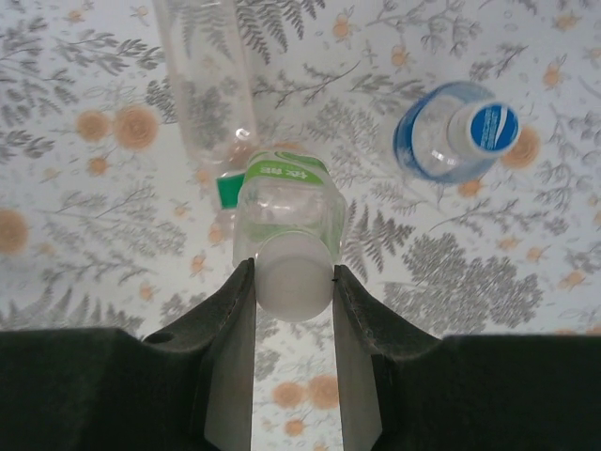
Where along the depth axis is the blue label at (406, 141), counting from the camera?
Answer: 23.8cm
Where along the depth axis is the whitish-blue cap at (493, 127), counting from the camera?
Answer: 18.7cm
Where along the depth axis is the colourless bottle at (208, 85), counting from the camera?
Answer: 34.2cm
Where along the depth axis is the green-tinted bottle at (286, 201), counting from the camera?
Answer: 17.2cm
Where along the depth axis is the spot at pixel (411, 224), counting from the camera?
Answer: 35.5cm
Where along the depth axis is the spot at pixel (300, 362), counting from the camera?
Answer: 38.0cm
